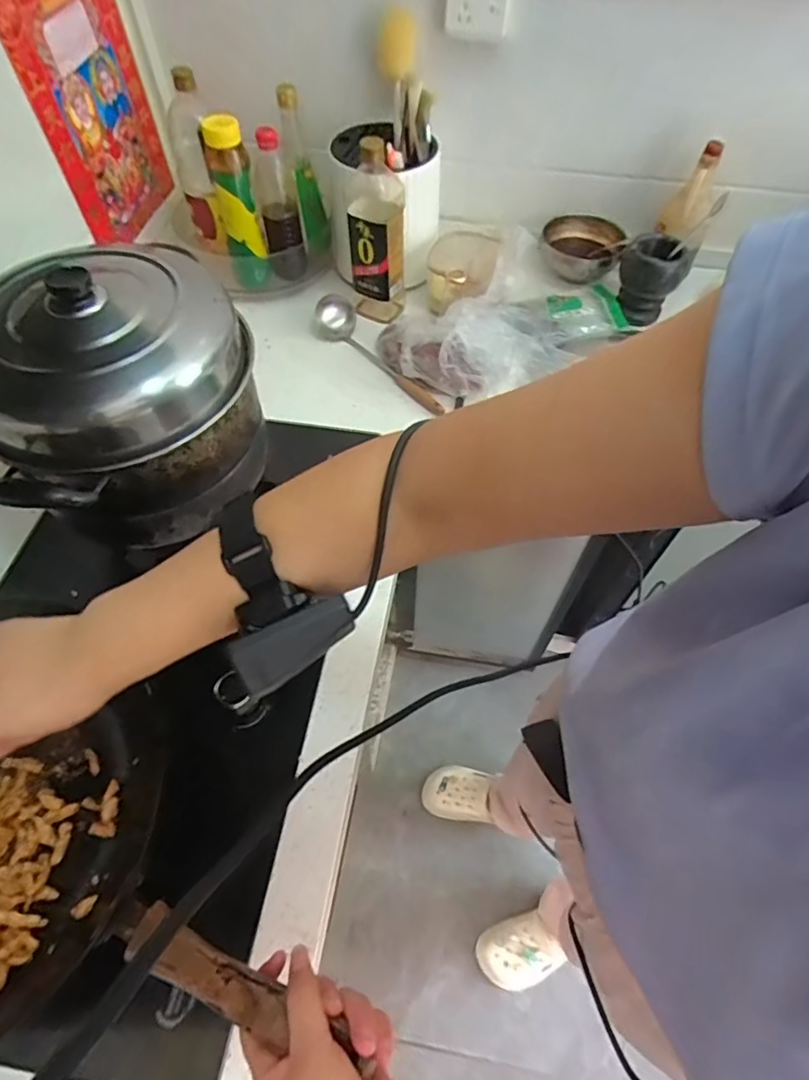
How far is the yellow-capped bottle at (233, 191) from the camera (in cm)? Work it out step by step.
Edge pixels: (215, 113), (258, 288)
Actual span ≈ 29.1 cm
Span in pixels = √((258 − 215)² + (288 − 113)²) = 180 px
Focal length ≈ 570 px
Distance = focal length × actual span / span in pixels = 570 × 29.1 / 180 = 92.2 cm
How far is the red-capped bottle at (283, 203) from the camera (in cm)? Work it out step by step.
Edge pixels: (263, 126), (291, 281)
Actual span ≈ 25.7 cm
Span in pixels = √((291 − 263)² + (281 − 126)²) = 158 px
Distance = focal length × actual span / span in pixels = 570 × 25.7 / 158 = 92.7 cm
